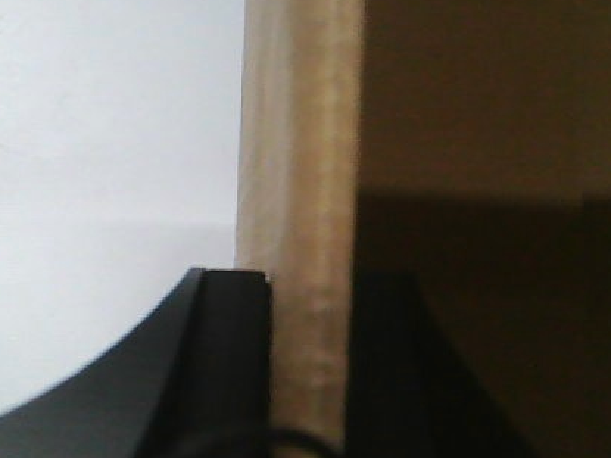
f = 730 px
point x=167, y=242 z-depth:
38 cm
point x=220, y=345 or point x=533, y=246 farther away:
Point x=533, y=246
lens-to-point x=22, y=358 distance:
35 cm
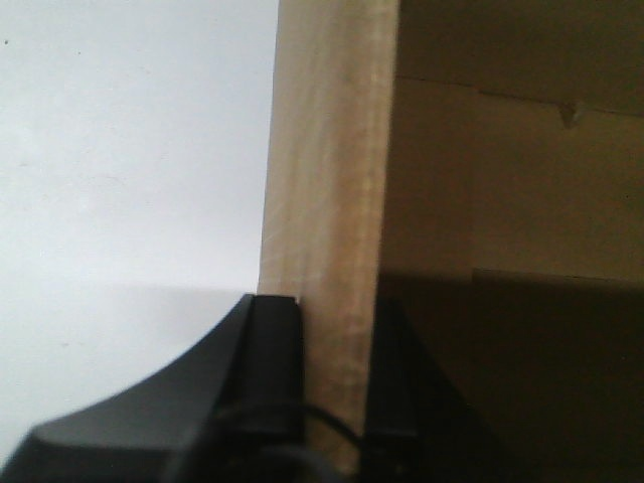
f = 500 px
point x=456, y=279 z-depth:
36 cm
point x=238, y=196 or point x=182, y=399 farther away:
Point x=238, y=196
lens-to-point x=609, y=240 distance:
39 cm
